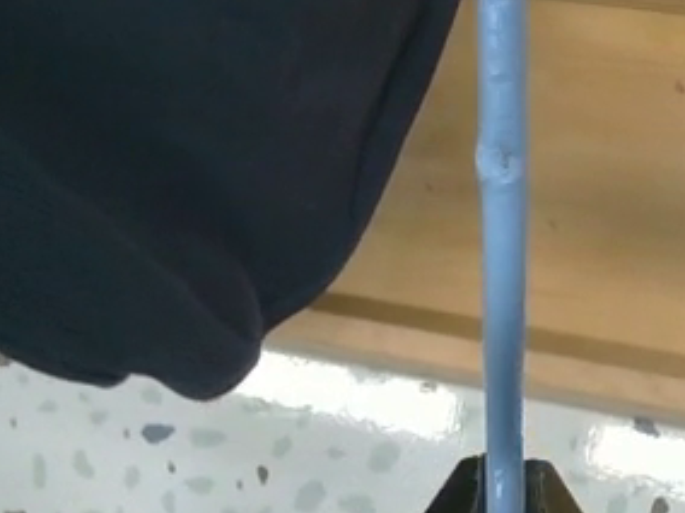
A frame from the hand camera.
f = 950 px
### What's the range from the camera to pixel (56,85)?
~8.5 inches

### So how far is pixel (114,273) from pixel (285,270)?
~3.4 inches

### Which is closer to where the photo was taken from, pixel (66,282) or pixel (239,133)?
pixel (66,282)

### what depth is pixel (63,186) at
~8.4 inches

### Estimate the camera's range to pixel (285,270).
~12.0 inches

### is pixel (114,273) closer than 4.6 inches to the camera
nope

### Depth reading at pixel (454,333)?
~19.9 inches

